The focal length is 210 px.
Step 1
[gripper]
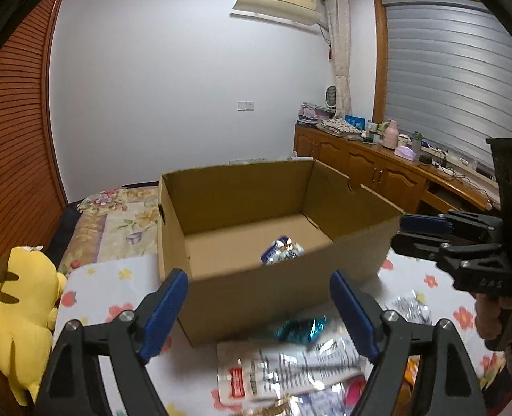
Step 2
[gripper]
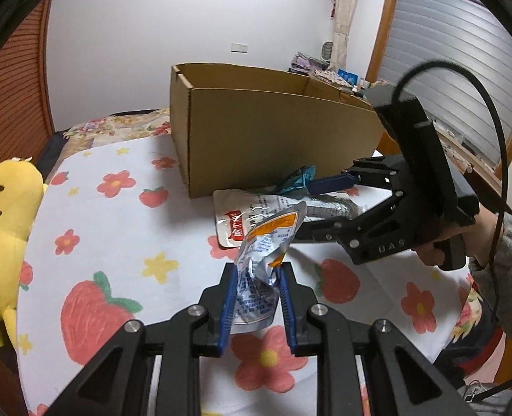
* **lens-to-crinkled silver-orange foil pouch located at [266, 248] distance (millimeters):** 126
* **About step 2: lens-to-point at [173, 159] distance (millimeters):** 283
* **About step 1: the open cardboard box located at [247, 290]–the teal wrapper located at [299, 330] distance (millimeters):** 92
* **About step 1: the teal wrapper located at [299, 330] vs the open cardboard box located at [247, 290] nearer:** open cardboard box
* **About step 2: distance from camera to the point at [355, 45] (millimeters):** 1489
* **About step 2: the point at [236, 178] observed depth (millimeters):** 236
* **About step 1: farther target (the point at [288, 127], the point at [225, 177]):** point at [288, 127]
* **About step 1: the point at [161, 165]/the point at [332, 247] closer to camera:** point at [332, 247]
